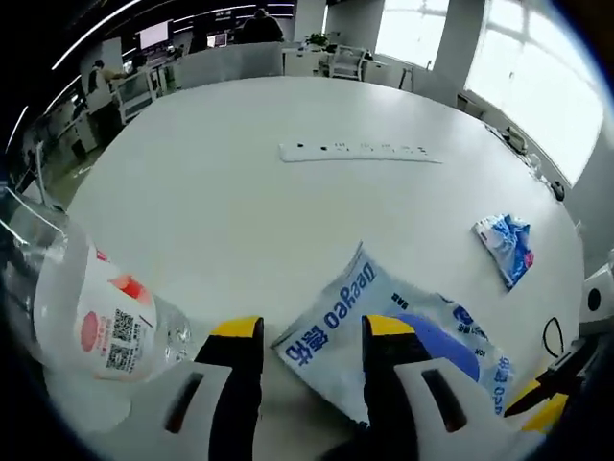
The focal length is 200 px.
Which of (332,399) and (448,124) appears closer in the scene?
(332,399)

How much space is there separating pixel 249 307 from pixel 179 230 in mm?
106

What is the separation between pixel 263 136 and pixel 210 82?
62.6cm

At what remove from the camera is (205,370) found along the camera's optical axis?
0.06 metres

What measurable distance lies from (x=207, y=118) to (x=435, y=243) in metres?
0.44

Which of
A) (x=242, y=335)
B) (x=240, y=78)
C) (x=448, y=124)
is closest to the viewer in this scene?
(x=242, y=335)

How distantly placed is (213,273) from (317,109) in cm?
37.9

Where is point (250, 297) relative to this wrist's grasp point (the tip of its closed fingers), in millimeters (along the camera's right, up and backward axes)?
(-44, -1, -18)

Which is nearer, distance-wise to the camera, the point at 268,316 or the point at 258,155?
the point at 268,316

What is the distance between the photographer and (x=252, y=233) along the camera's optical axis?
0.18m

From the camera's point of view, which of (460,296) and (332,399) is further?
(460,296)

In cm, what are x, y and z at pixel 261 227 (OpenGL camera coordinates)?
(-4.7, 0.1, -18.2)

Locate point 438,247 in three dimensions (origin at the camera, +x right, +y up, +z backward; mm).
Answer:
(136, -20, -188)

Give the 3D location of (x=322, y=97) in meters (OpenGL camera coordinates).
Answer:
(0.025, 0.331, -0.437)

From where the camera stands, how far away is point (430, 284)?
0.528 feet

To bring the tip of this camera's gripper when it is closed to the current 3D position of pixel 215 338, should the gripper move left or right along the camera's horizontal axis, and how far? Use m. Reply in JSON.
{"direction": "left", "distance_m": 0.044}

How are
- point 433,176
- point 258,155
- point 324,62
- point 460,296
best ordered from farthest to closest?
point 324,62 > point 433,176 > point 258,155 > point 460,296

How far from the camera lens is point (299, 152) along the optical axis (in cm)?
26.2

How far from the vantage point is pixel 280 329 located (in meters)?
0.13

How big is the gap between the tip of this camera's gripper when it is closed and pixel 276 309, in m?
0.03

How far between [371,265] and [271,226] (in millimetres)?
95

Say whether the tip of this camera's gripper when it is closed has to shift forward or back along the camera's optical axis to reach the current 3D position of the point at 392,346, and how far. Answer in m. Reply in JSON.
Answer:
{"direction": "back", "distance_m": 0.050}

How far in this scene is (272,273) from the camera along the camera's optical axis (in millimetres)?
156

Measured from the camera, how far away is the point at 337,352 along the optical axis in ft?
0.37

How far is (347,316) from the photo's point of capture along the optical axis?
0.12 m

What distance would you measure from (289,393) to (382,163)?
11.25 inches

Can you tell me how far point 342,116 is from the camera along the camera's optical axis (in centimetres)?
36.2
